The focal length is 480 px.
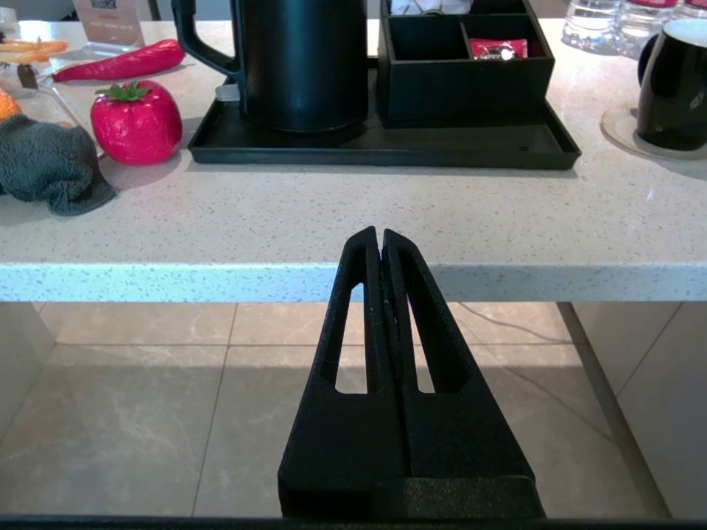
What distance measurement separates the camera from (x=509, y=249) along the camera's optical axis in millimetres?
358

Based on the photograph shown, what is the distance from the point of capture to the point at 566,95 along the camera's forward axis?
1.757 ft

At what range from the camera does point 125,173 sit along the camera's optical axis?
42.9 cm

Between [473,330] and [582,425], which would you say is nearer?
[582,425]

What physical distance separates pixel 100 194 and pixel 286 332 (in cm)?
81.7

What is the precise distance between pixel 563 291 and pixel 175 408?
0.930 meters

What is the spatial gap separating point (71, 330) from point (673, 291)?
1272mm

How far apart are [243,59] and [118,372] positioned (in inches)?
35.69

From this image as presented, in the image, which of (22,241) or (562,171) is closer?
(22,241)

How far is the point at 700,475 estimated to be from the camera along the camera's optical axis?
33.44 inches

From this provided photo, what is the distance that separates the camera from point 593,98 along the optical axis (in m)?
0.528

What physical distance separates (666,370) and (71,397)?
127.0cm

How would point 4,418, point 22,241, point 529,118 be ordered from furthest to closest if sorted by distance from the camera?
1. point 4,418
2. point 529,118
3. point 22,241

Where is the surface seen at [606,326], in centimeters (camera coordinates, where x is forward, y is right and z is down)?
(112.8, 59.3, 14.5)

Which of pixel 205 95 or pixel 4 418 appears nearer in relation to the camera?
pixel 205 95

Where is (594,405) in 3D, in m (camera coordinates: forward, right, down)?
(1.066, 0.536, 0.314)

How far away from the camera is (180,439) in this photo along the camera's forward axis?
99.9 centimetres

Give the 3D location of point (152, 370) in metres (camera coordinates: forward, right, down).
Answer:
(1.111, -0.478, 0.251)

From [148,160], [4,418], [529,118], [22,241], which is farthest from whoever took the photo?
[4,418]

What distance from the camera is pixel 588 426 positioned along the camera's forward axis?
1.030 m

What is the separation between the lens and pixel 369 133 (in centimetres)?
48.7

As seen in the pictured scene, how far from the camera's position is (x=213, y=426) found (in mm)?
1018

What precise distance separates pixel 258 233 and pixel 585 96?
399 mm
